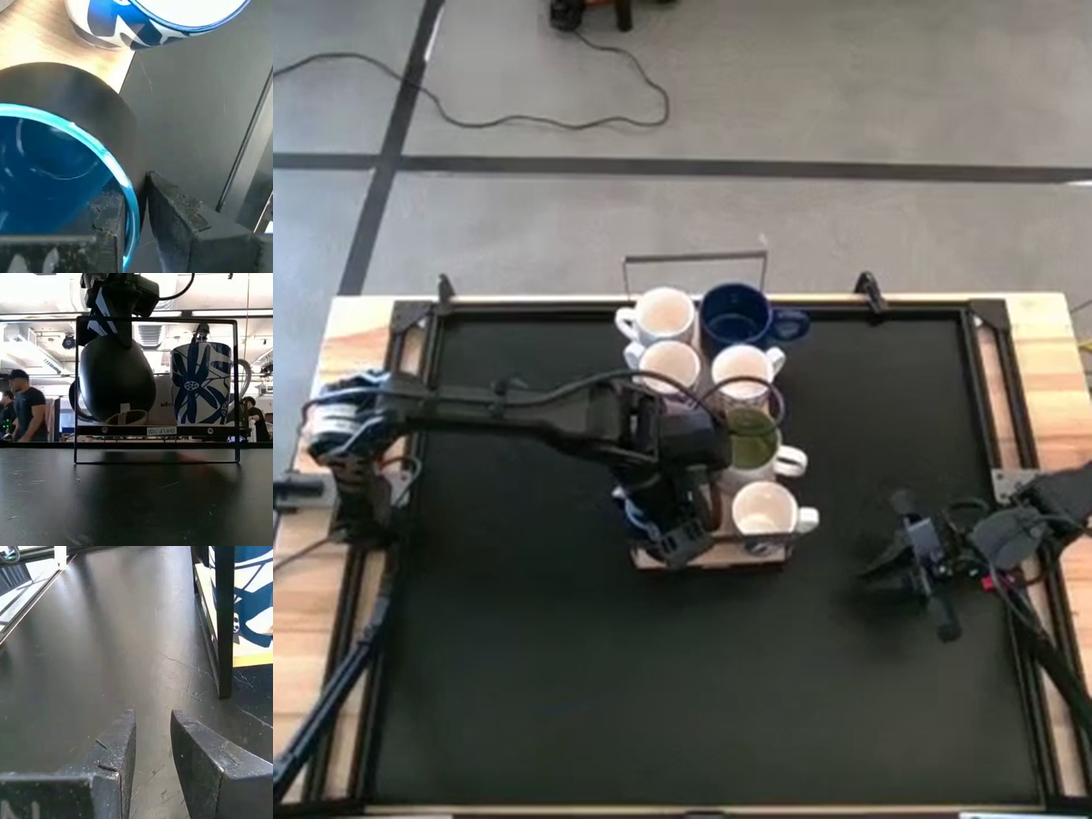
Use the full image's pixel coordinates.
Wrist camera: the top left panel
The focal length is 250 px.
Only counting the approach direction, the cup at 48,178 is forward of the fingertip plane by 2.1 inches.
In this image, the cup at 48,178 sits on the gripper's left.
